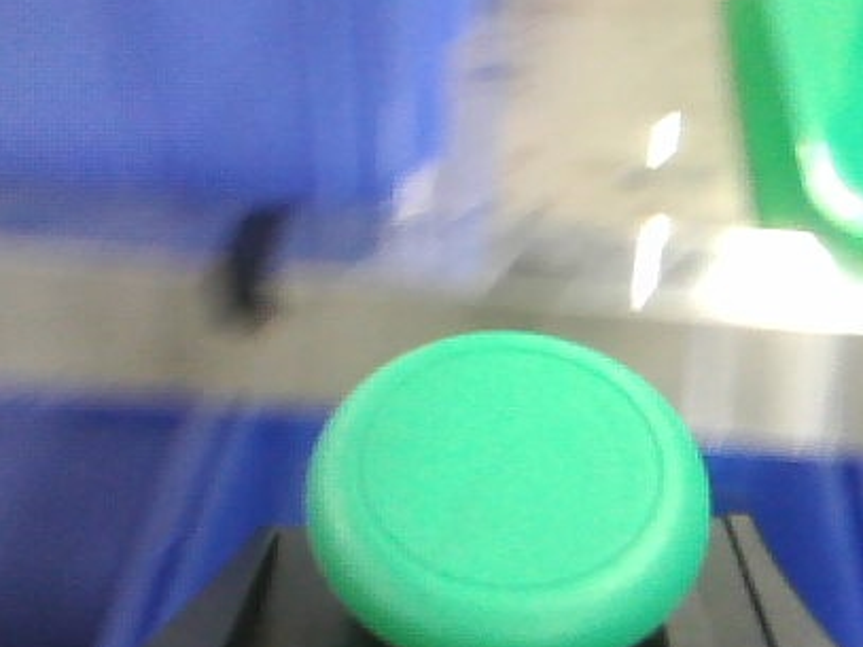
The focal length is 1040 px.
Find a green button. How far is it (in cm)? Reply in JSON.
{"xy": [509, 491], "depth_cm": 8.9}
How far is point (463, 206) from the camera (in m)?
0.380
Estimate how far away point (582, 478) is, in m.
0.090
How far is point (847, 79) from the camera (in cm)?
47.1
